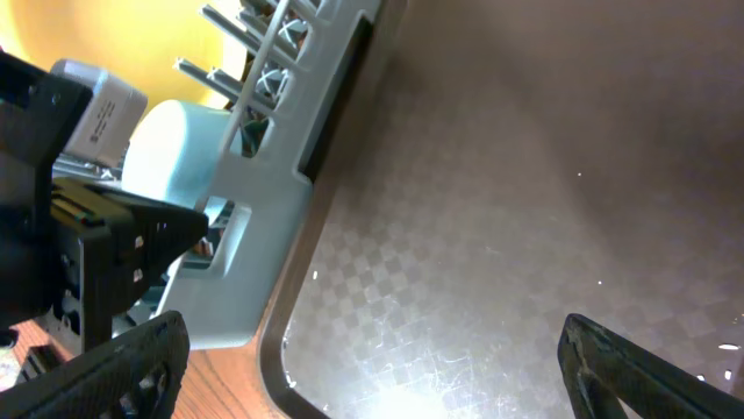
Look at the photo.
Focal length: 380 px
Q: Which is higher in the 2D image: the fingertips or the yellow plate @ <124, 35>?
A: The yellow plate @ <124, 35>.
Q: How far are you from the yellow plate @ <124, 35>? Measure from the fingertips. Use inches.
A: About 13.7in.
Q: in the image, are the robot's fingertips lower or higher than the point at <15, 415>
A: Higher.
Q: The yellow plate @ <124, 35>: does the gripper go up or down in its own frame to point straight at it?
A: Up.
